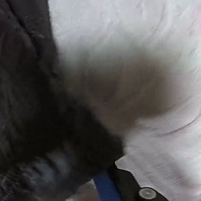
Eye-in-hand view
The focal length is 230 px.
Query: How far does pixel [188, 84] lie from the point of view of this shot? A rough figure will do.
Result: 13 cm.
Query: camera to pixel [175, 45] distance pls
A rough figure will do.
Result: 14 cm.
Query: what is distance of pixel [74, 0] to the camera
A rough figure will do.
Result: 19 cm.
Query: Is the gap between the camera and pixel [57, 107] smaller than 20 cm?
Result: Yes.
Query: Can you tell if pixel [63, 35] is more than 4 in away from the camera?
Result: Yes.
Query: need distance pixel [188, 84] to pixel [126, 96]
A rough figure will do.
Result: 4 cm.
